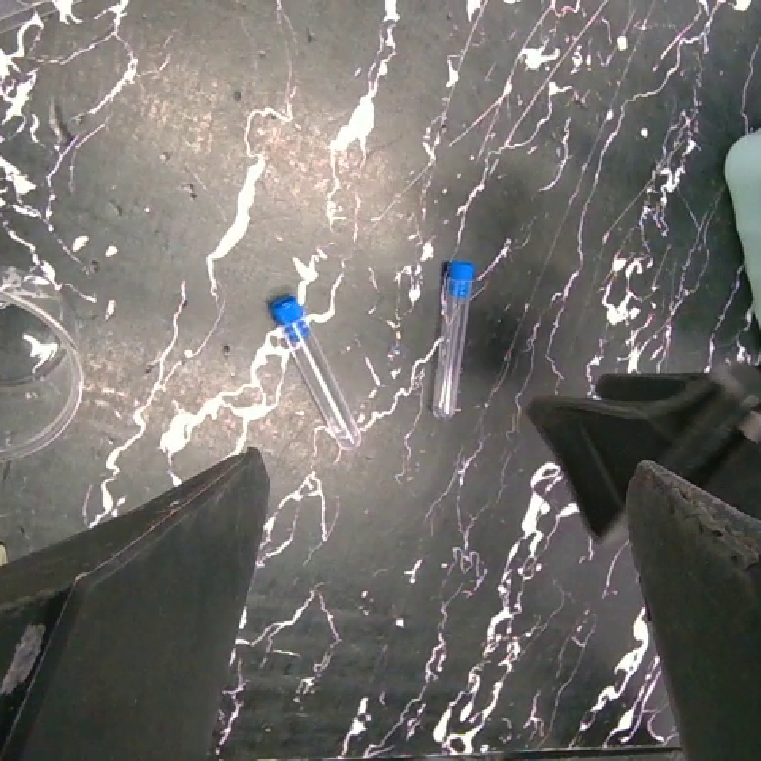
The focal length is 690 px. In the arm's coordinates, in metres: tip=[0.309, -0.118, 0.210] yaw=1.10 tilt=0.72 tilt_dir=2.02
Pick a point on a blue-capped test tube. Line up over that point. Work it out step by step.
Blue-capped test tube: pixel (289, 316)
Where the gripper would land: (245, 306)
Offset right in the picture: about 0.018 m
Offset up in the picture: about -0.004 m
Picture right, in the arm's axes = (cos(yaw), sin(yaw)) = (cos(1.10), sin(1.10)) = (0.454, 0.891)
Picture up, in the arm's axes = (-sin(yaw), cos(yaw)) = (-0.891, 0.454)
Move = offset right * picture right + offset up * picture up = 0.018 * (0.454, 0.891) + (-0.004) * (-0.891, 0.454) = (0.012, 0.014) m
Target = tip + move = (0.309, -0.118) + (0.012, 0.014) = (0.321, -0.104) m
Distance to move = sqrt(0.012^2 + 0.014^2) = 0.018 m
Lined up to begin with (within 0.02 m)? 0.018 < 0.02, so yes
